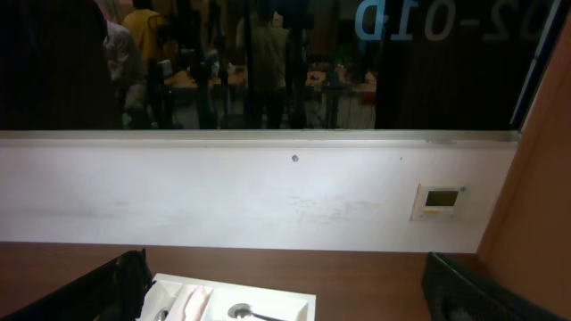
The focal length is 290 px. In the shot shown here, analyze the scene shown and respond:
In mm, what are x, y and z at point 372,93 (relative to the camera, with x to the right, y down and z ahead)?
(222, -165, 718)

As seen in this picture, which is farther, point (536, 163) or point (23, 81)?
point (23, 81)

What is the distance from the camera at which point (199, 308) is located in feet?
2.31

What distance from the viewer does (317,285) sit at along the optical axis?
2.633ft

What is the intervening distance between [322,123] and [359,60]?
0.18 m

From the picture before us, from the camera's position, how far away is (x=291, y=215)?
85.9 cm

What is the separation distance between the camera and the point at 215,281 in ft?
2.67

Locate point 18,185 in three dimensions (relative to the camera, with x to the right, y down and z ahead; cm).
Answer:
(-80.9, 7.8, 87.6)

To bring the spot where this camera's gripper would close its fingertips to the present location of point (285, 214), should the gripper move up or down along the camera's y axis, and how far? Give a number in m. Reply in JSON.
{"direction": "down", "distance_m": 0.128}

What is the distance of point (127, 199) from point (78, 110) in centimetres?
28.4

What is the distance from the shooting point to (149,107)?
0.77m

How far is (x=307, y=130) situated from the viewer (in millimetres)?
761

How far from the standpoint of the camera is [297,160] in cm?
77.1

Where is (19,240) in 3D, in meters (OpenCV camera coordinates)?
(-0.902, 0.277, 0.981)

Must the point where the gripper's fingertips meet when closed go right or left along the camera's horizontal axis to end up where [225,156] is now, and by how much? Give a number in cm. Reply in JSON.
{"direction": "left", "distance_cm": 15.5}

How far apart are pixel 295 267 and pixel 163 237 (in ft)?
1.44

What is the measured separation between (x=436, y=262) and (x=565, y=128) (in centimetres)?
75.7

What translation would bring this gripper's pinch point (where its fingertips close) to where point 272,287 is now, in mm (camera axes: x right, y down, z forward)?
(-28, 319, 702)

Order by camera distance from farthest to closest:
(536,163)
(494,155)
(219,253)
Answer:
(219,253) > (494,155) > (536,163)

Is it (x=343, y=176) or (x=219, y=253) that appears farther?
(x=219, y=253)

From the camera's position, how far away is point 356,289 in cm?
79.1

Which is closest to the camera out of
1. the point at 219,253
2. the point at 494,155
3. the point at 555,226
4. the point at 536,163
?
the point at 555,226

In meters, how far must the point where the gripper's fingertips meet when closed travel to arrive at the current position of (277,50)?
0.66

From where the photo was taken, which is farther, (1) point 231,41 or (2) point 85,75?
(2) point 85,75

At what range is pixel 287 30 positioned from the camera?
2.193 ft

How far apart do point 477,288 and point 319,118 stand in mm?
702

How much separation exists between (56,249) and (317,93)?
0.95 meters
